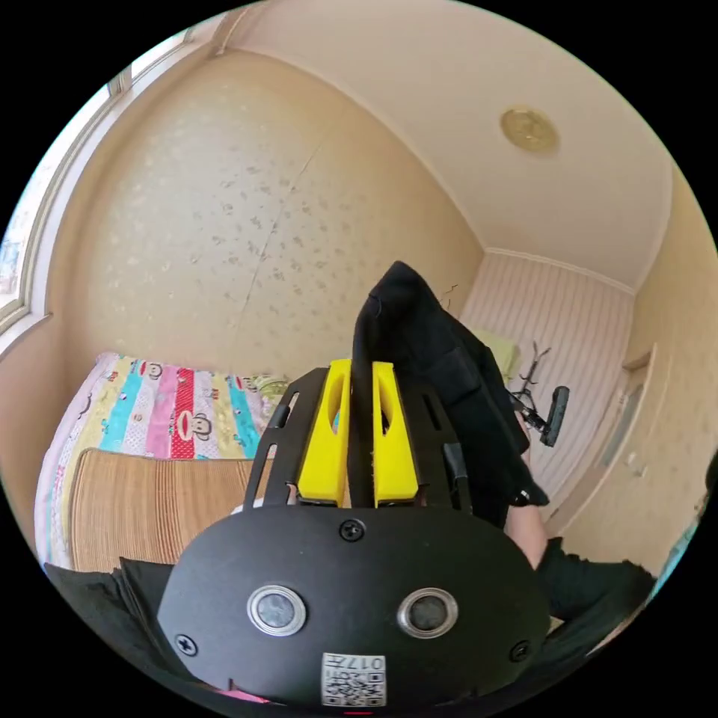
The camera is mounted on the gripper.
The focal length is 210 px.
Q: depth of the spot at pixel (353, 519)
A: Close to 4.9 centimeters.
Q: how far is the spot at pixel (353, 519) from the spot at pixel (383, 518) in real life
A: Estimated: 0.8 centimeters.
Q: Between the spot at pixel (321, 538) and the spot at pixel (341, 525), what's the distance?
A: approx 0.6 centimeters
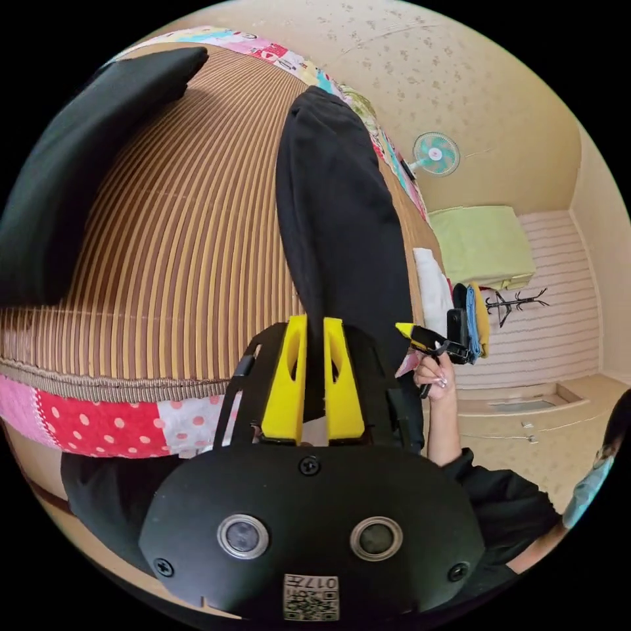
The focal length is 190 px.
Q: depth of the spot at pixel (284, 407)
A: Close to 6.9 centimeters.
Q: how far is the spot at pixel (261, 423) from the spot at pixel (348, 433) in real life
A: Estimated: 3.3 centimeters.
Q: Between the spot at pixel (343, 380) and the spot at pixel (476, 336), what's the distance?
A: approx 93.0 centimeters
